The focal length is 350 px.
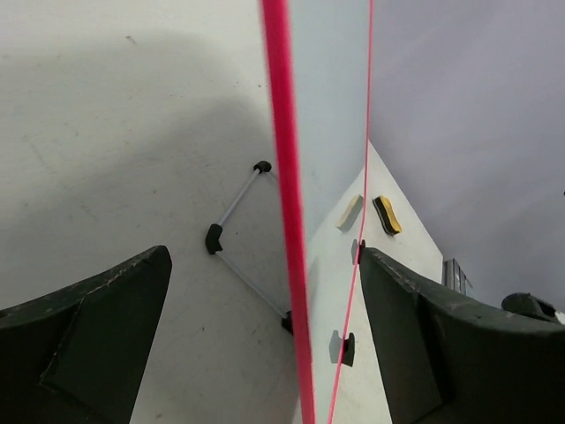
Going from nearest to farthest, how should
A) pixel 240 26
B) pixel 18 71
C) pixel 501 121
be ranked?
pixel 18 71, pixel 240 26, pixel 501 121

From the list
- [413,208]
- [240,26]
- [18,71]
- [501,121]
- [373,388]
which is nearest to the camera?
[18,71]

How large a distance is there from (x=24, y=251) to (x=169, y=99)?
0.638 feet

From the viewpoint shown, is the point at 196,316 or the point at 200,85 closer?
the point at 196,316

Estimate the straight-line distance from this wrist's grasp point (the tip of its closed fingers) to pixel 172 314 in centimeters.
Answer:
10.4

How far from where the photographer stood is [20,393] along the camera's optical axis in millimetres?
66

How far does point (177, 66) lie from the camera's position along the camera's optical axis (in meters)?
0.353

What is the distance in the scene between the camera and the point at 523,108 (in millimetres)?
726

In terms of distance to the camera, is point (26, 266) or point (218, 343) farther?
point (218, 343)

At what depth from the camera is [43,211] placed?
0.188 m

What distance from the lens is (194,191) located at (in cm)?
28.8

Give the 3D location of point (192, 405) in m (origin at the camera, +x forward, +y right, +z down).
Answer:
(0.201, -0.049, 0.112)

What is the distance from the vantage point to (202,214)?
282 mm

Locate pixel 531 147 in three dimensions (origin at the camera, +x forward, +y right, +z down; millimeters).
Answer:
(741, 554, -146)

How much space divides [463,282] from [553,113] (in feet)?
1.372

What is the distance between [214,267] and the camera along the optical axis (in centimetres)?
26.6

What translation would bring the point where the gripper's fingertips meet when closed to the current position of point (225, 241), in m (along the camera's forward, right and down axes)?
(0.138, -0.036, 0.005)

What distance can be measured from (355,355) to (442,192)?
24.48 inches

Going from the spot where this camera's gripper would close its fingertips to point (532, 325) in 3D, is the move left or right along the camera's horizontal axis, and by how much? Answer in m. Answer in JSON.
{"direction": "right", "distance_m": 0.052}

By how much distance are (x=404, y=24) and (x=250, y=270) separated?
0.739m

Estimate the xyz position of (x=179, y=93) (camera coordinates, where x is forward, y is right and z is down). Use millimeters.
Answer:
(335, -93, -119)

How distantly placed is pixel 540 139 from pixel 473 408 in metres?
0.868

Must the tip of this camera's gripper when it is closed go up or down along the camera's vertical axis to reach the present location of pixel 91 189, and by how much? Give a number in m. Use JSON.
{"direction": "up", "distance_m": 0.033}

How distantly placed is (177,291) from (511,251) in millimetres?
866

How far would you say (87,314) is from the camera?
0.289 ft

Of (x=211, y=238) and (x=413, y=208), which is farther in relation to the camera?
(x=413, y=208)

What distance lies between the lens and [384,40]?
0.795m
